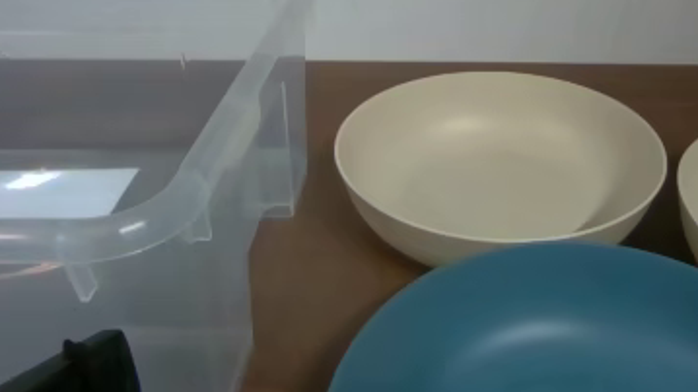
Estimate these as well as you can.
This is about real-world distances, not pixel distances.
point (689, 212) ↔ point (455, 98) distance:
20.8 cm
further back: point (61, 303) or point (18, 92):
point (18, 92)
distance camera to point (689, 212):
30.3 cm
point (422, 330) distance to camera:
28.1 cm
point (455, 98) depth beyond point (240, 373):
15.9 cm
